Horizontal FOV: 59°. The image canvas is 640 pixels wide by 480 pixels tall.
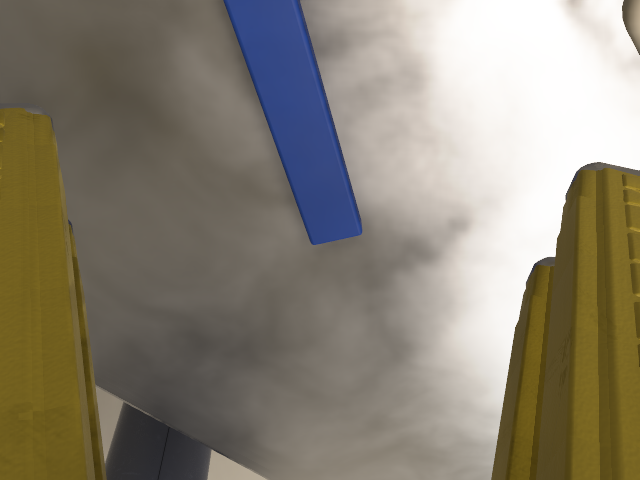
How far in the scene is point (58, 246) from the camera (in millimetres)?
91

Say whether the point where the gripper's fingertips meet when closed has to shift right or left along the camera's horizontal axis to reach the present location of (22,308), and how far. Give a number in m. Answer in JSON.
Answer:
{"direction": "left", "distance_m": 0.040}

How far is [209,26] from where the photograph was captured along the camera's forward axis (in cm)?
21.2

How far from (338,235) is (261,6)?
0.345 feet

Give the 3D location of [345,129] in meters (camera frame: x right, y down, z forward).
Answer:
(0.011, -0.047, 0.240)

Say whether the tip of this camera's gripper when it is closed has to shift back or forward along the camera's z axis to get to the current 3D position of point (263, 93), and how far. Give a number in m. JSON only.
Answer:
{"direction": "forward", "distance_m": 0.070}

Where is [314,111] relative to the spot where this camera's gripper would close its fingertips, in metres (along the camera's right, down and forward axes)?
(-0.001, -0.042, 0.075)

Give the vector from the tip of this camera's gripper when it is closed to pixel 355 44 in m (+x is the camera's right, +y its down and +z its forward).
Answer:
(0.015, -0.067, 0.071)

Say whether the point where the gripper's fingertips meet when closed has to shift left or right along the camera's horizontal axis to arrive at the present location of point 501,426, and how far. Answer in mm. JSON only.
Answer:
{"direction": "right", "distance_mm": 40}

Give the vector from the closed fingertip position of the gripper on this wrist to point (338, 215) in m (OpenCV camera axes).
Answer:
(0.010, -0.002, 0.106)

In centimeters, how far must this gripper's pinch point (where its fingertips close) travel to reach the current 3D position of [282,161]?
9.4

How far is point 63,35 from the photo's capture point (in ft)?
0.70

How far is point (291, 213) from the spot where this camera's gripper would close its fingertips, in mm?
120

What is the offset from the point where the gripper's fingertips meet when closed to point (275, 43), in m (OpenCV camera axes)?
(-0.015, -0.063, 0.058)

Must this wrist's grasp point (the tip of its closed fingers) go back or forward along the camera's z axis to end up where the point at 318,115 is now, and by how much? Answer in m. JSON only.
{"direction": "forward", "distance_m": 0.076}

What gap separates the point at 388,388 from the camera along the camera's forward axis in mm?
350

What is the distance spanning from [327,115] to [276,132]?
0.02 m

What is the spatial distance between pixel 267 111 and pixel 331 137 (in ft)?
0.09

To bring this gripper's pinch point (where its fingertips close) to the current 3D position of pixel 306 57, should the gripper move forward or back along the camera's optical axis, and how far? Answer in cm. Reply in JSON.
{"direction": "forward", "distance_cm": 6.2}

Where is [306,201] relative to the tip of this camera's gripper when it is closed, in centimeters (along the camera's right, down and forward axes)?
(-0.5, -0.8, 10.1)
